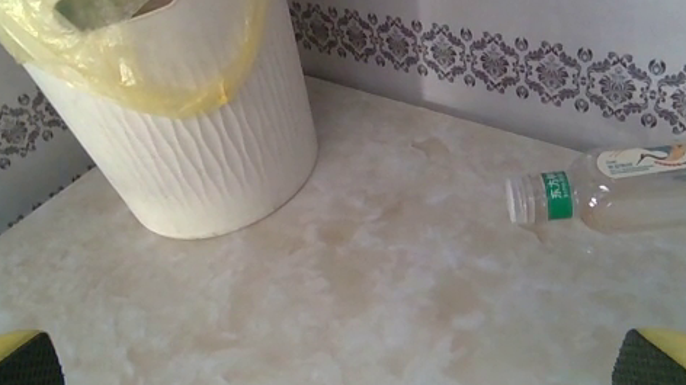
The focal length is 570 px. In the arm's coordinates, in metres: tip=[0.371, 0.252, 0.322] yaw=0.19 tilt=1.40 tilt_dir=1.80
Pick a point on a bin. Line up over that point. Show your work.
Bin: pixel (220, 137)
Where the gripper would land: below the image
Error right in the image ≈ -0.143 m
Error up in the image ≈ 0.352 m
Image right, in the arm's axes = (cos(yaw), sin(yaw)) = (cos(0.19), sin(0.19)) = (0.982, 0.189)
Image up, in the arm's axes = (-sin(yaw), cos(yaw)) = (-0.189, 0.982)
Move = error right × image right + error up × image up = -0.143 × (0.982, 0.189) + 0.352 × (-0.189, 0.982) = (-0.207, 0.319) m
Target = tip + move = (0.371, 0.252) + (-0.207, 0.319) = (0.164, 0.571) m
Distance to move = √((-0.207)² + 0.319²) = 0.380 m
Lined up before moving (within 0.02 m)? 0.380 ≥ 0.02, so no
